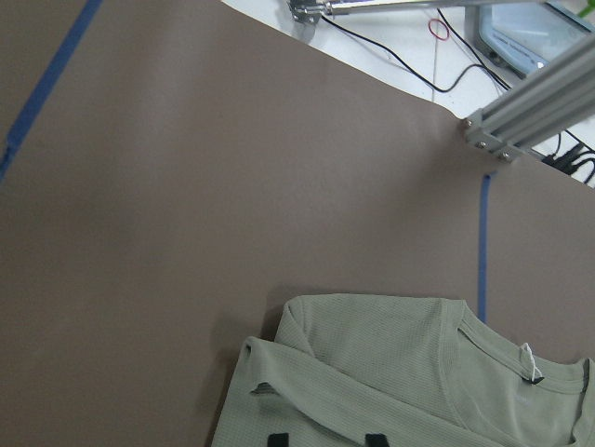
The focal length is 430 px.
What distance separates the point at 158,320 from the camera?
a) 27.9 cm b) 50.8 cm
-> a)
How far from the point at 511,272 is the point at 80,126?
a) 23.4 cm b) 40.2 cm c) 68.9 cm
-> b)
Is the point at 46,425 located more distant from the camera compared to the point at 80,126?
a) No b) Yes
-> a)
